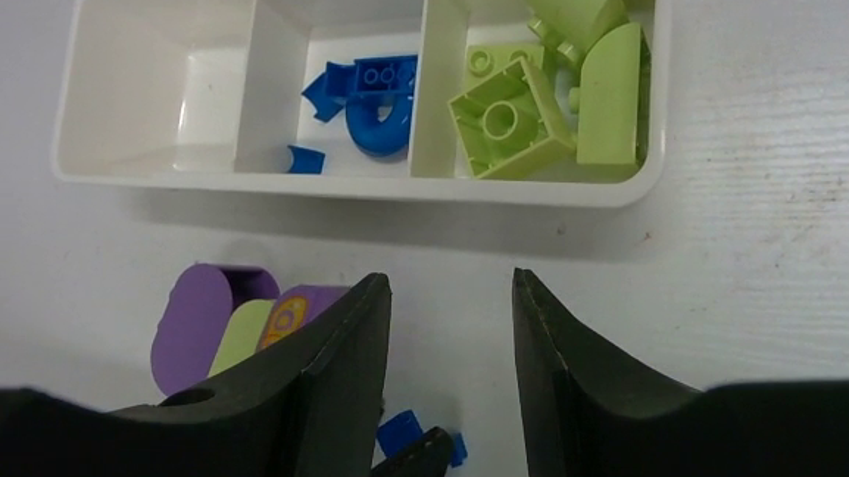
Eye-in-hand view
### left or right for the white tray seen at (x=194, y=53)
My answer: left.

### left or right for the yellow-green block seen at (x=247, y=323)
My answer: left.

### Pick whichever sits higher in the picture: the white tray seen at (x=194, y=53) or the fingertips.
In the picture, the white tray seen at (x=194, y=53) appears higher than the fingertips.

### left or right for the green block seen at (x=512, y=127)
My answer: right.

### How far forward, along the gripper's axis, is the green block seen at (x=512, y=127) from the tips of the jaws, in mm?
59mm along the approach axis.

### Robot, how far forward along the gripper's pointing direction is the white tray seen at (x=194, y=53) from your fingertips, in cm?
Estimated 19.1cm.

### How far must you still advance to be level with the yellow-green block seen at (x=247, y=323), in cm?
4.0cm along the approach axis.

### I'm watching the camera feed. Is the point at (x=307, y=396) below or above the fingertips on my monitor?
The point at (x=307, y=396) appears below the fingertips in the image.

